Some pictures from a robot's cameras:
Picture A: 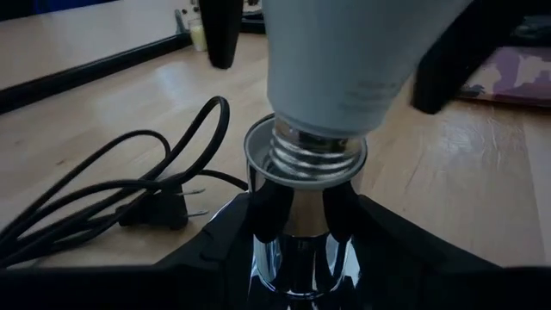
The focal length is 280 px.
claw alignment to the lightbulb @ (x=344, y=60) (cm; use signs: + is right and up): [0.5, 5.5]
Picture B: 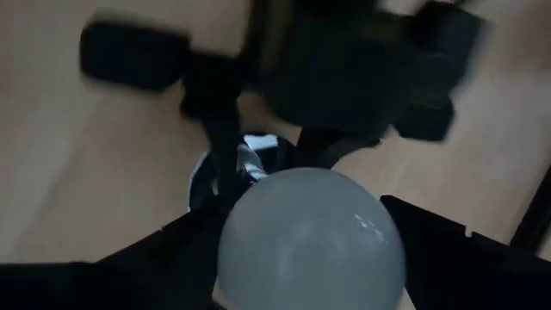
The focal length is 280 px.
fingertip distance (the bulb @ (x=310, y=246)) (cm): 3.1
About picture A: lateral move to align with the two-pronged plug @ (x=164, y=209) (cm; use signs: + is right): -7.6
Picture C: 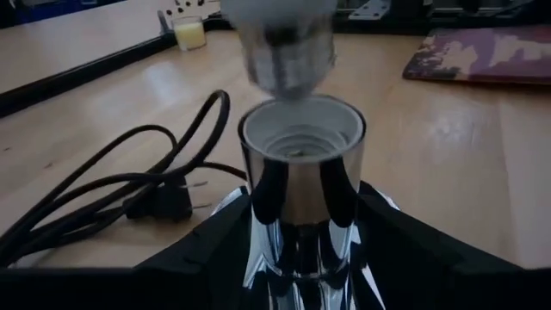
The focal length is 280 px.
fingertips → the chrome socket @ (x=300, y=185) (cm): 3.2
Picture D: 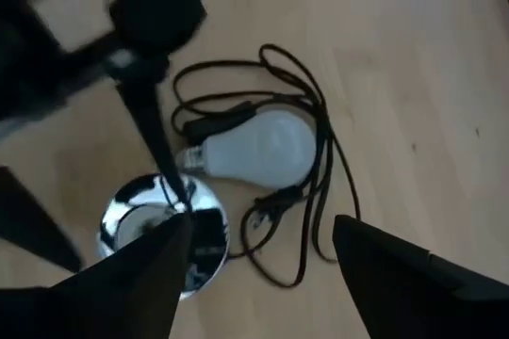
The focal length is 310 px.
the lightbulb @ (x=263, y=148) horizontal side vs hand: right
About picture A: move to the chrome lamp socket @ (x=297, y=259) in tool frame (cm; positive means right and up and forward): [-0.3, -1.4, -1.4]
